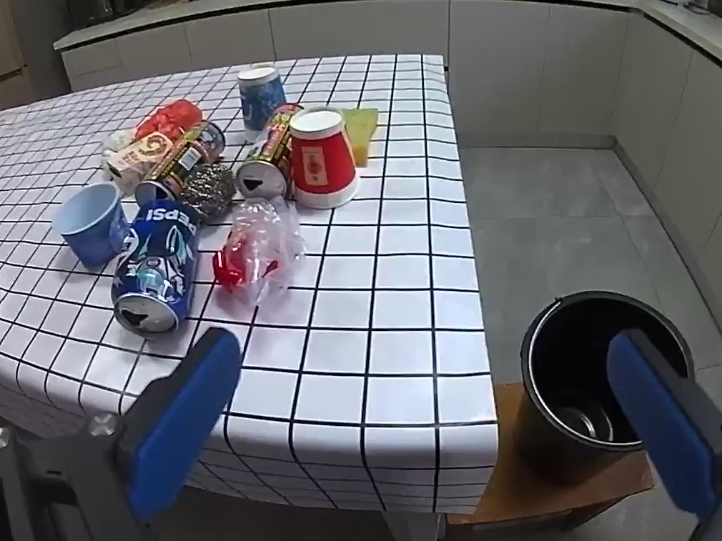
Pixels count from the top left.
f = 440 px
Scanning the photo bottom row first and moving up, which gets encountered earlier, the steel-wool ball or the upturned blue cup at <261, 95>? the steel-wool ball
If the photo were flipped upside down, which of the steel-wool ball or the upturned blue cup at <261, 95> would end up nearer the bottom edge? the upturned blue cup
Which would a vertical shutter slit moving right-to-left across the frame expose first, the yellow sponge or the steel-wool ball? the yellow sponge
After a 180-degree roll of the camera about its lens axis, is the tipped red paper cup at <322, 159> pictured to the right or left of the steel-wool ball? left
